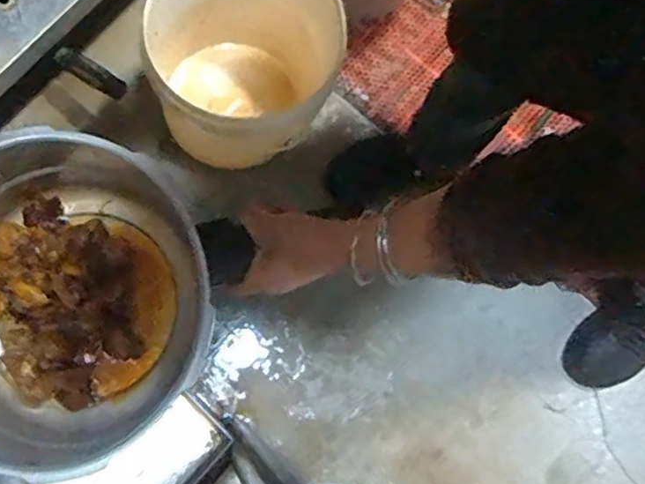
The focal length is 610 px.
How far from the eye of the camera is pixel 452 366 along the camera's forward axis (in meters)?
1.020

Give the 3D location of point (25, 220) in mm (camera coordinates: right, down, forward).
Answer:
(-340, -23, 648)

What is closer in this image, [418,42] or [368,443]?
[368,443]

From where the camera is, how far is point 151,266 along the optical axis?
0.669 metres

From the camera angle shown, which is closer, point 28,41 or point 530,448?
point 28,41

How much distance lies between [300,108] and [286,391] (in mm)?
424

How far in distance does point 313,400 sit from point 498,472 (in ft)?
0.985

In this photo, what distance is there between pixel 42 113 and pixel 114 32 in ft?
0.700

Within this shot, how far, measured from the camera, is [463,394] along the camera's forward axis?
3.362 feet

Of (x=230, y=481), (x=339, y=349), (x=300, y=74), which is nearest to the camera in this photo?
(x=230, y=481)

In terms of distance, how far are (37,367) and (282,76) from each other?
2.170ft

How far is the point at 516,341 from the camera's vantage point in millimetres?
1050

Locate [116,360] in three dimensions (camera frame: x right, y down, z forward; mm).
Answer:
(-228, 133, 656)

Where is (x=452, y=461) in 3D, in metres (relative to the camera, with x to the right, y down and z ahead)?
(0.179, 0.322, 0.997)

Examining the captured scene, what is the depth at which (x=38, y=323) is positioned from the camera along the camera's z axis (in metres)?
0.626

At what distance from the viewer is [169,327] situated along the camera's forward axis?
67.4cm

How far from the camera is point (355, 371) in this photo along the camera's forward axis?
0.960 m

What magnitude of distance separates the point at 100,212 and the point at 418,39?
700mm

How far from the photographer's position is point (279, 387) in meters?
0.943

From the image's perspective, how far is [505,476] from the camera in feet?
3.340

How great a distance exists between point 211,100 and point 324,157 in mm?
220

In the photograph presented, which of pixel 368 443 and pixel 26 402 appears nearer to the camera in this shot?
pixel 26 402

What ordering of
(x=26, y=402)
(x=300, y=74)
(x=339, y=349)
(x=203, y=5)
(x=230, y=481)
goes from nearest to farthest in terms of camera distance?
1. (x=26, y=402)
2. (x=230, y=481)
3. (x=203, y=5)
4. (x=339, y=349)
5. (x=300, y=74)
